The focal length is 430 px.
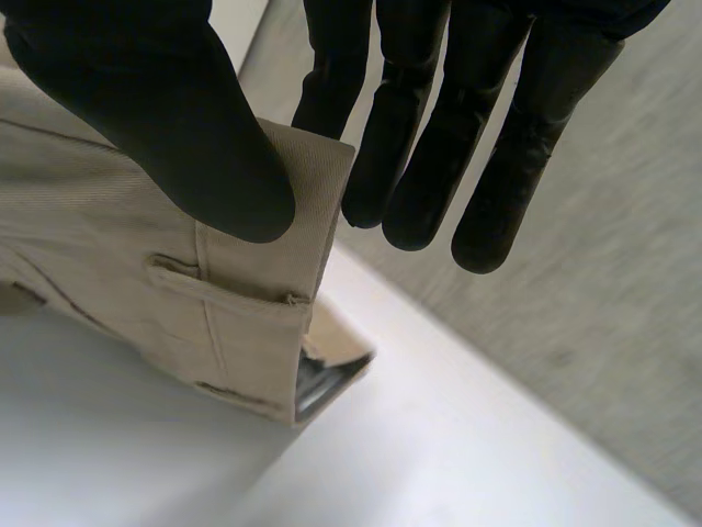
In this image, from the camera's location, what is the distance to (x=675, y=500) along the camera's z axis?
52.9cm

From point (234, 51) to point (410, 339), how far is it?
25.78 inches

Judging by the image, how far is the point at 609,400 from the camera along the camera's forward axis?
1.866ft

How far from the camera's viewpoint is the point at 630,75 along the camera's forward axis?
1.768 ft

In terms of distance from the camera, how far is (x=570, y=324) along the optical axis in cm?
59.0

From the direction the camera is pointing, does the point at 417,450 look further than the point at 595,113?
No

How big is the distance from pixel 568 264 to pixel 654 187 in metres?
0.136

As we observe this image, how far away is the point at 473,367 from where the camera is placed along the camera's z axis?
56.3 cm

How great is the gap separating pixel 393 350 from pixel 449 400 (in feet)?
0.277

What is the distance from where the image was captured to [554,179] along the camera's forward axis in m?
0.591

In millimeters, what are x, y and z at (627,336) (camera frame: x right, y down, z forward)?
(364, 99, 555)

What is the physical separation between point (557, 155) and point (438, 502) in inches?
18.23

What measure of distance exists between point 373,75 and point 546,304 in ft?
1.514

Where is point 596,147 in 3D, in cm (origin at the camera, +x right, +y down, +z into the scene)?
(32.7, -14.7, 56.3)

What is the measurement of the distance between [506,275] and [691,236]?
0.222 m

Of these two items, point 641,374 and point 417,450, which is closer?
point 417,450

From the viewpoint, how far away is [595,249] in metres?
0.570

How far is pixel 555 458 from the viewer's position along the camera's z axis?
478 mm

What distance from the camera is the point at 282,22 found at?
83.1 cm

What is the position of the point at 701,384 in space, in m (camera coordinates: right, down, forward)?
(0.428, 0.151, 0.517)
